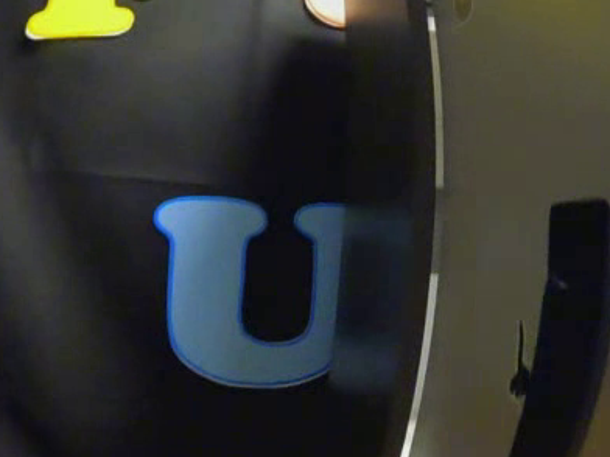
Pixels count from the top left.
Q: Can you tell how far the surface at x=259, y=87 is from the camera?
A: About 68.9 cm from the camera.
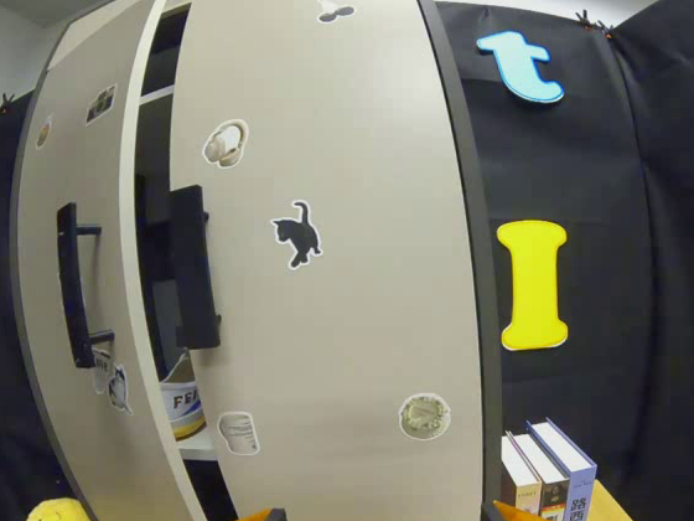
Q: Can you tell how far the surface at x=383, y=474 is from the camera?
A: About 28.5 cm from the camera.
